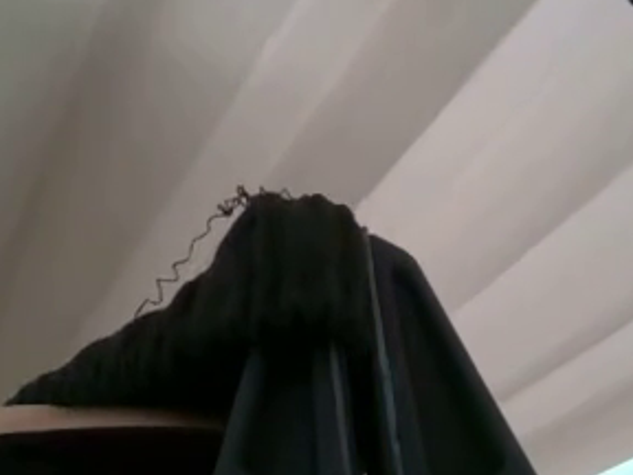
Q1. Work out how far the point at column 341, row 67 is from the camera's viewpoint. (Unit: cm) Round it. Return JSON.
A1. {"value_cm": 61}

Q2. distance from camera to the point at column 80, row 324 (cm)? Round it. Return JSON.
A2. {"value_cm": 87}

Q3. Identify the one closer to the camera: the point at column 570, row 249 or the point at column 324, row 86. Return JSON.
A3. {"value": "point at column 324, row 86"}

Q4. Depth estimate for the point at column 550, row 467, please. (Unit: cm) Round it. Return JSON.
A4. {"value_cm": 106}

